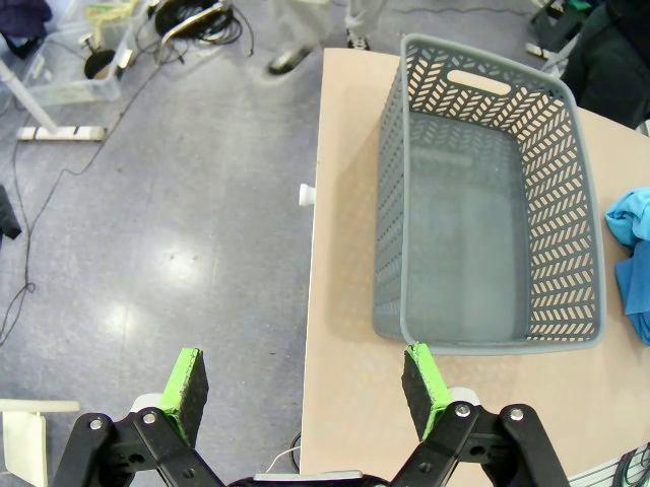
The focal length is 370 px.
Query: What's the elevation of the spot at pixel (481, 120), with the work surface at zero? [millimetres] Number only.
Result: 18
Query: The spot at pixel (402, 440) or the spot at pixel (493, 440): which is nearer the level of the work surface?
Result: spot at pixel (402, 440)
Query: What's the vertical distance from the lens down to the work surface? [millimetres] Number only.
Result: 383
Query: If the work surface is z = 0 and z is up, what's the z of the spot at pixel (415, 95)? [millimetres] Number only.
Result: 39
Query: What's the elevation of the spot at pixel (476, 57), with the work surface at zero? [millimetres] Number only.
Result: 120
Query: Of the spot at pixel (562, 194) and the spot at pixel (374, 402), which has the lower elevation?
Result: spot at pixel (374, 402)
